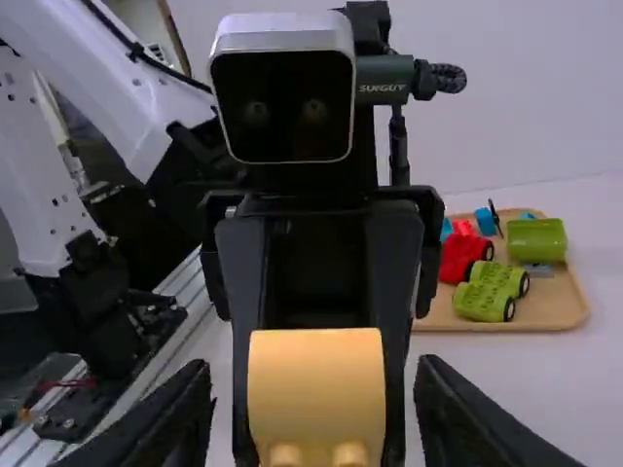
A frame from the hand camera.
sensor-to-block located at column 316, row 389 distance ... 8.6 centimetres
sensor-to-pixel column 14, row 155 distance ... 31.5 centimetres
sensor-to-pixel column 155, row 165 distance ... 24.6 centimetres
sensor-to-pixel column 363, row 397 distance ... 8.5 centimetres
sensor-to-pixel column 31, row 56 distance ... 24.8 centimetres
